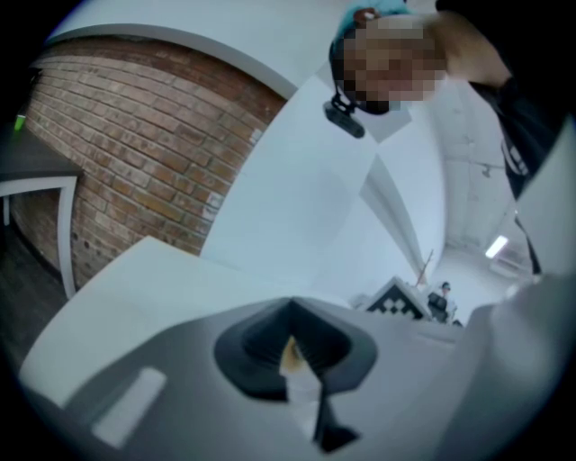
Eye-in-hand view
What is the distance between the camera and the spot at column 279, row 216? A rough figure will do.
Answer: roughly 16 inches
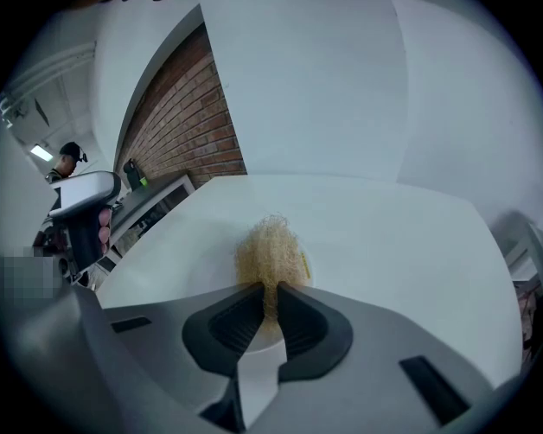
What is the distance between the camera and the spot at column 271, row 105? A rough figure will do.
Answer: roughly 9 inches
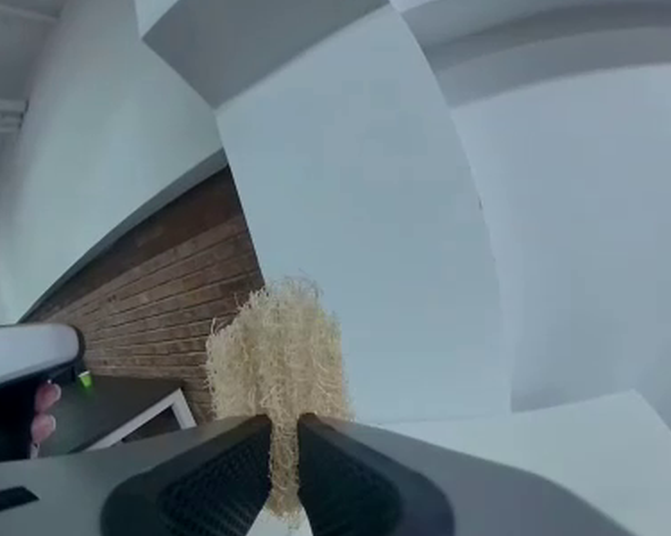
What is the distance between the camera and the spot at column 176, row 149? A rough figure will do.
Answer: roughly 24 inches
